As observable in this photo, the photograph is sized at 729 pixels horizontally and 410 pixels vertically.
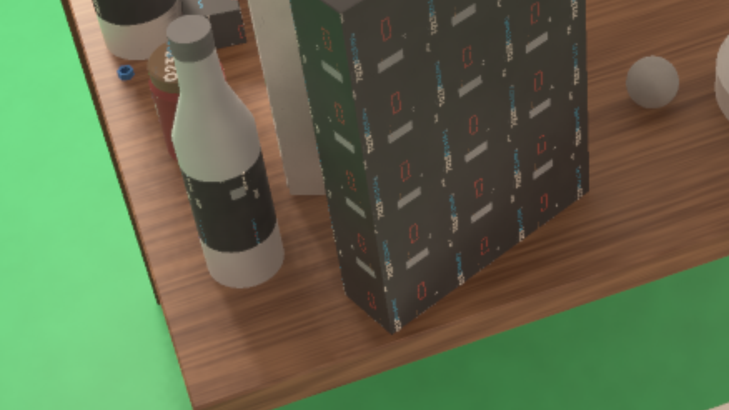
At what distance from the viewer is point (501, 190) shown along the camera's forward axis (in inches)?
44.83

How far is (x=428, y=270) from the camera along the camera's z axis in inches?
44.52

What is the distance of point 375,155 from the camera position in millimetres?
1020

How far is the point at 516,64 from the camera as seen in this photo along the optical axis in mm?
1069

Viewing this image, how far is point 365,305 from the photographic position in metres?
1.154

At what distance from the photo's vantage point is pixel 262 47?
114.4 cm

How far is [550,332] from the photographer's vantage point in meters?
2.080
